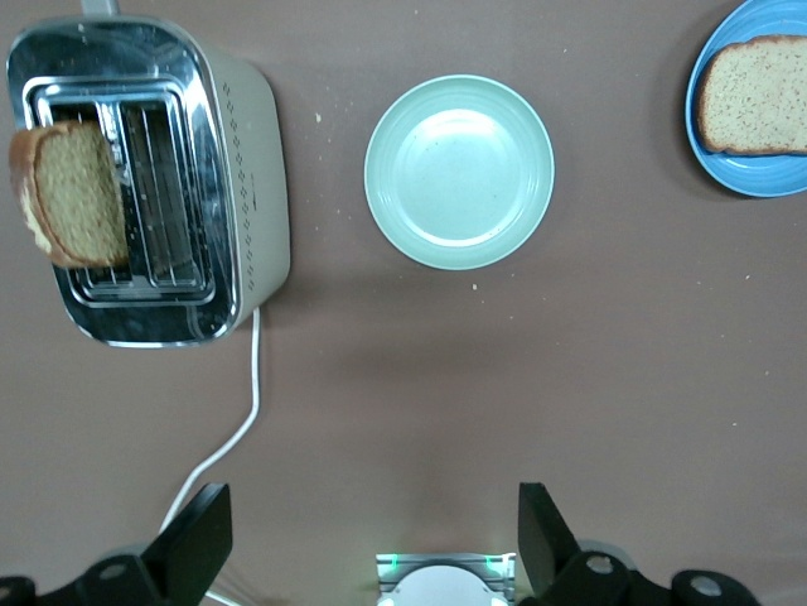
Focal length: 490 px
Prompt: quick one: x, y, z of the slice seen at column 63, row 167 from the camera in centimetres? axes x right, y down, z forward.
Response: (-24.4, -10.0, 34.3)

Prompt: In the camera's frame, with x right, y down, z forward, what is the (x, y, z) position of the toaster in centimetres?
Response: (-16.1, -14.1, 35.3)

